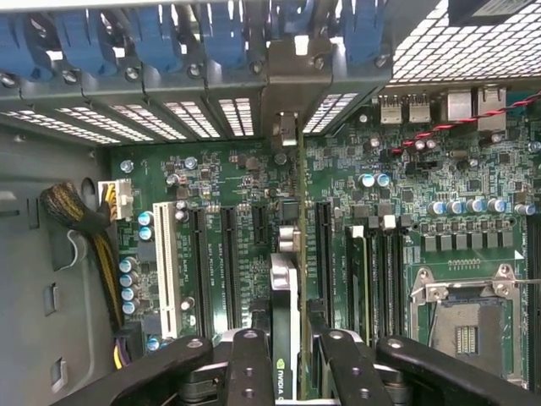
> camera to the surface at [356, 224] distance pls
8.7 in
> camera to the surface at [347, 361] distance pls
3.5 in
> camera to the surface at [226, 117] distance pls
6.0 in
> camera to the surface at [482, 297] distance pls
8.8 in
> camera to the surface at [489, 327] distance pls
8.9 in
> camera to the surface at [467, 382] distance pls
3.1 in
